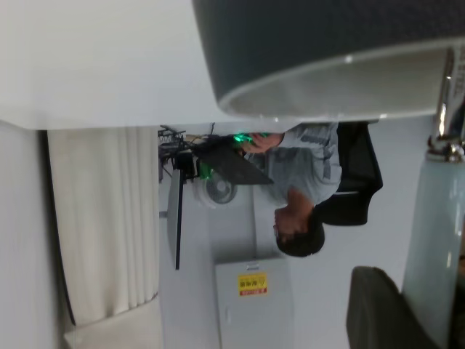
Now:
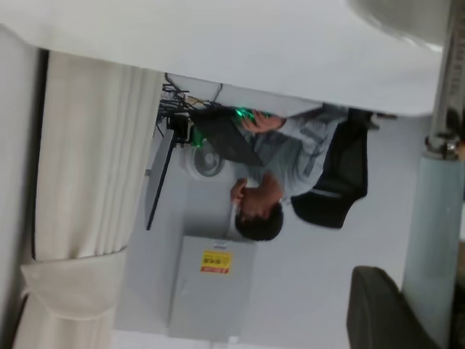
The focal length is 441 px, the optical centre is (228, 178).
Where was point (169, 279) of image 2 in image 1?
[210, 313]
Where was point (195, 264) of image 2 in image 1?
[232, 290]
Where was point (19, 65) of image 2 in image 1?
[23, 150]
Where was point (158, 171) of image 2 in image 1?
[173, 210]
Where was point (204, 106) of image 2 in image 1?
[203, 140]
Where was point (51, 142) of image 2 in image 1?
[66, 212]
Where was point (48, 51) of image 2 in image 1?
[46, 131]
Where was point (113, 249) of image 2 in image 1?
[146, 299]
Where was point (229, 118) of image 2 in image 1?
[229, 145]
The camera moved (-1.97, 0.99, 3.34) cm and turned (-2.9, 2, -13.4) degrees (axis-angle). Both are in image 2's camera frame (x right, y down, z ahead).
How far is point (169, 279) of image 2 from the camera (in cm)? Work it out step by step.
In image 1: (210, 313)
Lens distortion: small
With the camera's turn undone = (210, 313) rotated by (2.9, -2, 13.4) degrees = (167, 280)
Parallax in x = 167 − 169 = -2 px, too small to triangulate
Estimated depth ≈ 366.0 cm
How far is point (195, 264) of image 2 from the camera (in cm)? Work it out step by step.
In image 1: (232, 290)
Lens distortion: small
With the camera's turn undone = (232, 290) rotated by (2.9, -2, 13.4) degrees = (194, 263)
Parallax in x = 194 − 195 = -1 px, too small to triangulate
Estimated depth ≈ 365.4 cm
